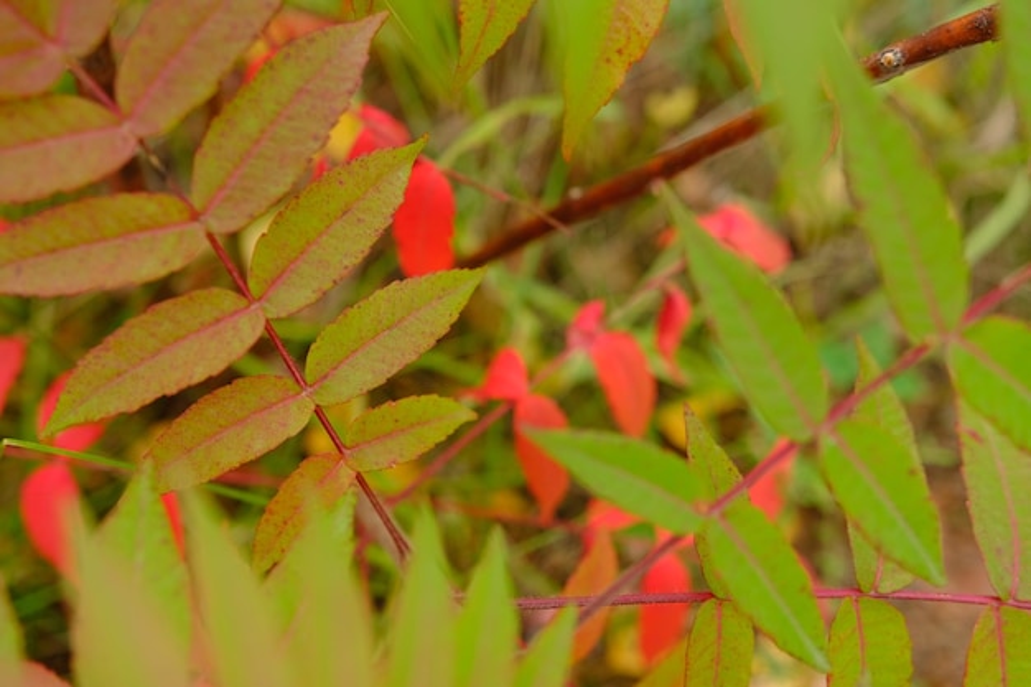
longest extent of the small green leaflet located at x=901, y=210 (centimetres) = 6
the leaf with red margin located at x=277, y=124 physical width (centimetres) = 2
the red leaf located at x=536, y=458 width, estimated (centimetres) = 2
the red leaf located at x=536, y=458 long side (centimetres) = 4
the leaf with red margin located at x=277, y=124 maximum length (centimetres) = 6
